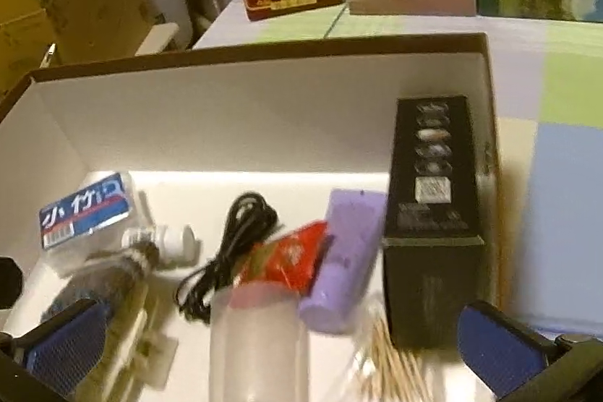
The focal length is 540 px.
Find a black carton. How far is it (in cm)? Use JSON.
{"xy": [434, 228], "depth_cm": 22.5}
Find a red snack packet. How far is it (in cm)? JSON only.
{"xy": [289, 260], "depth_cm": 30.9}
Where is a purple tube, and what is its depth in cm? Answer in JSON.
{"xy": [353, 217], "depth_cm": 35.0}
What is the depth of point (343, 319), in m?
0.296
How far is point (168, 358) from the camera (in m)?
0.322
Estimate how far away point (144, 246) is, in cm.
32.6
